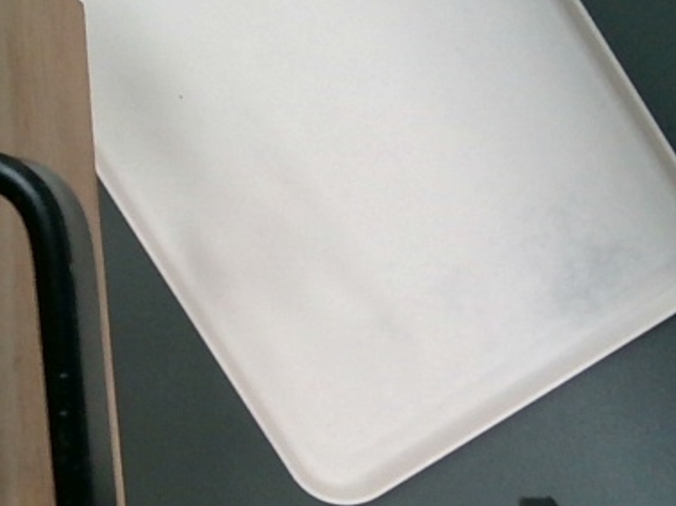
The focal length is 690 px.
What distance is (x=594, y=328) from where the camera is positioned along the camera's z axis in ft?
1.235

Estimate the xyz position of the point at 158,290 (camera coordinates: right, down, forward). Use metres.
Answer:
(-0.101, 0.021, 0.389)

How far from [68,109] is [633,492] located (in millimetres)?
348

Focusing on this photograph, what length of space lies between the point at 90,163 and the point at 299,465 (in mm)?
227

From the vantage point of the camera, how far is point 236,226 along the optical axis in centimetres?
38.5

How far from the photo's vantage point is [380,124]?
1.246 feet

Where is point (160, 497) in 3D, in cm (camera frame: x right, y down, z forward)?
(-10.2, 14.1, 39.3)

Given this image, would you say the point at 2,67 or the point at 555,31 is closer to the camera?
the point at 2,67

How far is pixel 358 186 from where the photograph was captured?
0.381 meters

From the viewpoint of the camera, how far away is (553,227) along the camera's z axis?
37.7cm

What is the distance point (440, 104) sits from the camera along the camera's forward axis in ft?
1.240

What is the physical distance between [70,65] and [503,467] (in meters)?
0.300

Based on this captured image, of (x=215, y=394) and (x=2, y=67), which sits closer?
(x=2, y=67)

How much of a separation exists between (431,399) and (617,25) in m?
0.228

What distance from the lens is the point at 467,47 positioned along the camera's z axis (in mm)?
376

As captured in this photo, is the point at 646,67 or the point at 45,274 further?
the point at 646,67

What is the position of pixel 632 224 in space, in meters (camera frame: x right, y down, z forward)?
(0.161, -0.016, 0.374)

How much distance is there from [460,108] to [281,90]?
0.323ft

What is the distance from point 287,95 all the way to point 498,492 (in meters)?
0.251

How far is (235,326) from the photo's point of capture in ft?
1.266

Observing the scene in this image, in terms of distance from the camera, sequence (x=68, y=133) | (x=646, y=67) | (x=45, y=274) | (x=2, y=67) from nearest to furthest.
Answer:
1. (x=45, y=274)
2. (x=2, y=67)
3. (x=68, y=133)
4. (x=646, y=67)

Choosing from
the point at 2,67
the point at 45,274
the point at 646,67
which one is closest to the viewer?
the point at 45,274

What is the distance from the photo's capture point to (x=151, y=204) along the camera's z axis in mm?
386
